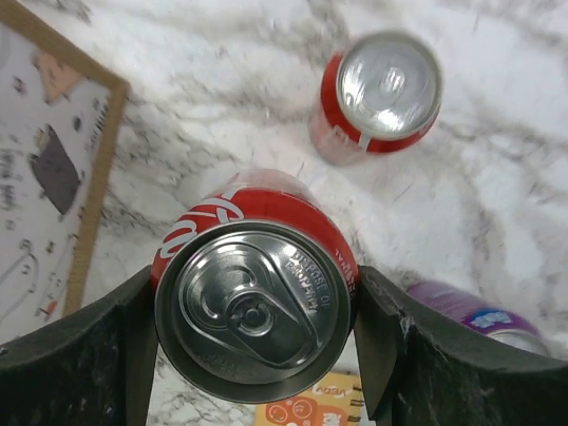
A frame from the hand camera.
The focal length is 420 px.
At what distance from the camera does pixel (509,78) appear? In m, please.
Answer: 0.326 m
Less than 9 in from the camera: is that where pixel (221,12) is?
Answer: no
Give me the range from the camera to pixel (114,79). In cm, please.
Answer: 30.8 cm
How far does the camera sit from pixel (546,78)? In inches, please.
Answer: 12.9 in
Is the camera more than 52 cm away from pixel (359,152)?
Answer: no
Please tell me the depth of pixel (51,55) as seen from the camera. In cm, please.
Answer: 23.4 cm
